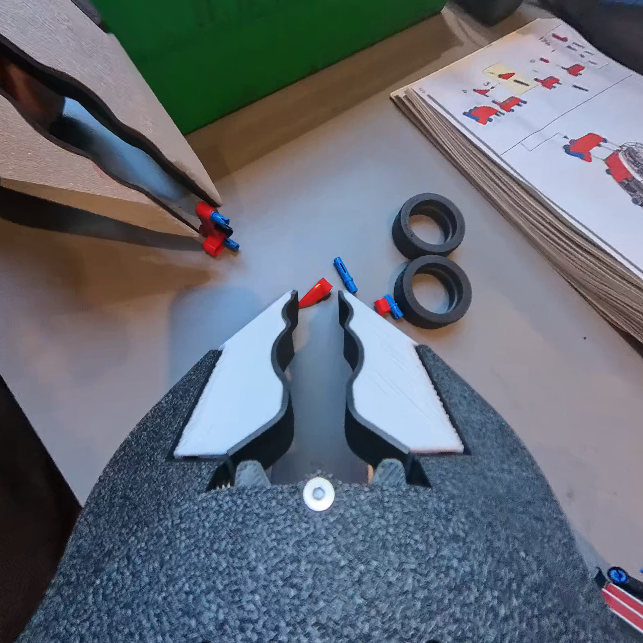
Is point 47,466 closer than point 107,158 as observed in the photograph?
No

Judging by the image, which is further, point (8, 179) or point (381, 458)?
point (8, 179)

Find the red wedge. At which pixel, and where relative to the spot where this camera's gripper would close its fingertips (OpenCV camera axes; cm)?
(314, 288), offset (-0.3, -0.5, 0.2)

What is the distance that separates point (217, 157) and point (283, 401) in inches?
6.87

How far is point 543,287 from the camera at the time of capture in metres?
0.18

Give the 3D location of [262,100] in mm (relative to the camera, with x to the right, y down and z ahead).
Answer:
(-42, -158, 193)

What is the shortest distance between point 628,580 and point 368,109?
0.29 meters

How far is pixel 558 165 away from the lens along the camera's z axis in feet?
0.58

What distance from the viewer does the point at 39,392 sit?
132 mm

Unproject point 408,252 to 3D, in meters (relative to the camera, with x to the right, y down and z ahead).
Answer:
(0.054, -0.043, 0.168)

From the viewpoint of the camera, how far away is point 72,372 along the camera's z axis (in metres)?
0.14

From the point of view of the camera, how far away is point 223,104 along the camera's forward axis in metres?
0.18

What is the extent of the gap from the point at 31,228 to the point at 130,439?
16.6cm

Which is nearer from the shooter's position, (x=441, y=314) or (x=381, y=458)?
(x=381, y=458)

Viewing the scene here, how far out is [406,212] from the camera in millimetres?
164

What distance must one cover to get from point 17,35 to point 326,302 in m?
0.15

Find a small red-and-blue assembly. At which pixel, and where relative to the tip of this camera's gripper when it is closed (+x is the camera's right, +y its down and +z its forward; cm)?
[214,229], offset (-5.7, -3.5, -0.9)

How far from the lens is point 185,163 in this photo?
0.383 feet

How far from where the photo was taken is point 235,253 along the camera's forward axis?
0.529 ft
